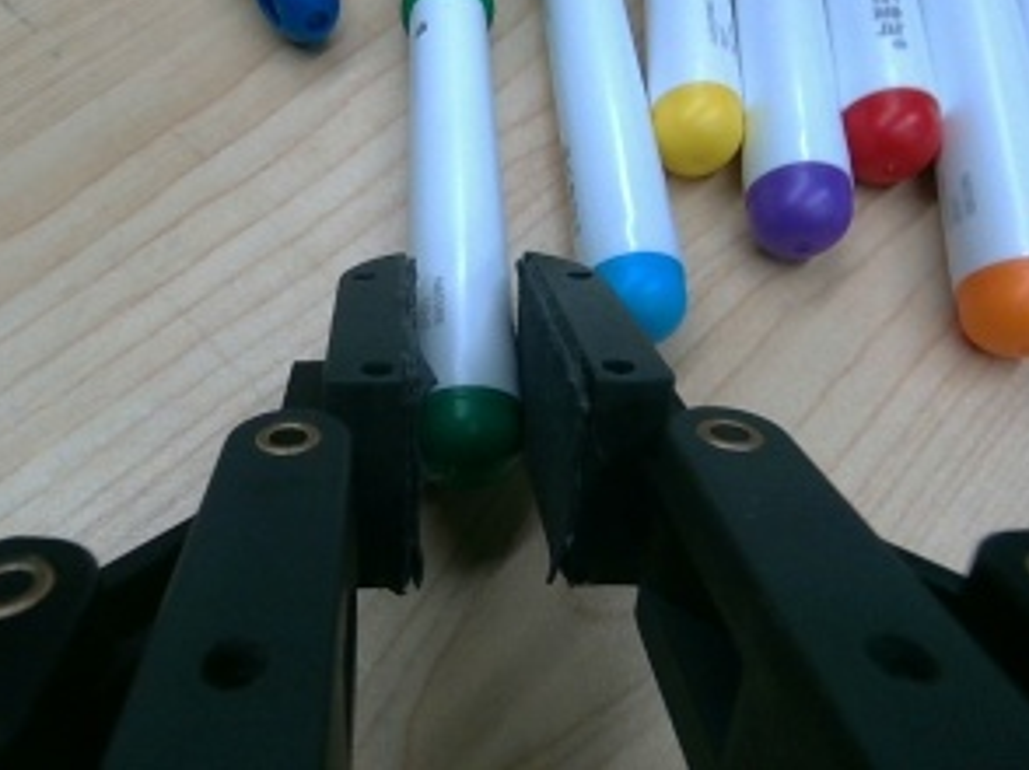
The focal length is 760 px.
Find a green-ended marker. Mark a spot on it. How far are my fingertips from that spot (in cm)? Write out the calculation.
Where the fingertips would meet: at (453, 316), depth: about 10.8 cm
Green-ended marker: at (460, 225), depth: about 10.6 cm
Forward = object depth - fingertip depth = 10.6 - 10.8 = -0.2 cm
Right of the fingertips: about 0.1 cm
Down from the fingertips: about -1.3 cm
Straight-line distance = sqrt(forward^2 + right^2 + down^2) = sqrt((-0.2)^2 + 0.1^2 + (-1.3)^2) = 1.3 cm
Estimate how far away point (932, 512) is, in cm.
10.2
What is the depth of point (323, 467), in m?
0.070
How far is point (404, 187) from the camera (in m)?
0.134
